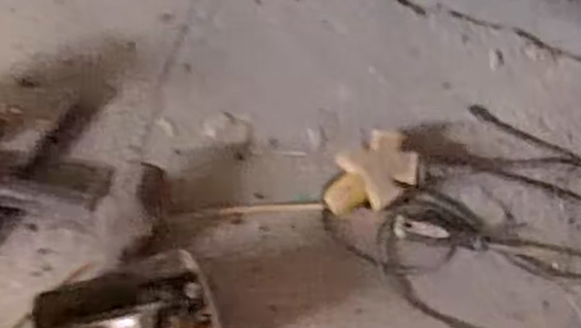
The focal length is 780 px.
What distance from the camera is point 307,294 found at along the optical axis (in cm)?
90.0

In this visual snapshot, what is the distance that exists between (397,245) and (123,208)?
311mm

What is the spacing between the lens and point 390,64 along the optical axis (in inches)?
39.57

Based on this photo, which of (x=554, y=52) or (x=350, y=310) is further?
(x=554, y=52)

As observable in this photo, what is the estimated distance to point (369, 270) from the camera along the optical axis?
899 mm

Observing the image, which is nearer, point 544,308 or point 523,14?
point 544,308

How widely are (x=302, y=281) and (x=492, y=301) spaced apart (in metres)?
0.22

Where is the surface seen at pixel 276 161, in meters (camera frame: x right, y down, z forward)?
(-0.016, -0.002, 0.962)

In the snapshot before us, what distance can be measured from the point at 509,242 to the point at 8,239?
0.58 meters

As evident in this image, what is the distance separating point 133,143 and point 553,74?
1.750 ft

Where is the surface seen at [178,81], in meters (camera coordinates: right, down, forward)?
(-0.141, -0.103, 1.010)

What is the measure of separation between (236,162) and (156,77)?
15.6 cm

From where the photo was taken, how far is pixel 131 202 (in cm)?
88.7

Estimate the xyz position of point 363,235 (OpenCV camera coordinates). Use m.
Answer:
(0.086, 0.084, 0.908)

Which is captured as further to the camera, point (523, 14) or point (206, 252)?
point (523, 14)

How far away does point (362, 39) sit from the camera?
1.02 meters

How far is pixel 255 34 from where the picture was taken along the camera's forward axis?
1033mm

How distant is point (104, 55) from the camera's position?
1.02 metres

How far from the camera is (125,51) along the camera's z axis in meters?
1.02

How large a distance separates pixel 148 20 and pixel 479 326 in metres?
0.56

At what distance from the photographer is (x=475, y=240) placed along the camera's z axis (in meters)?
0.90
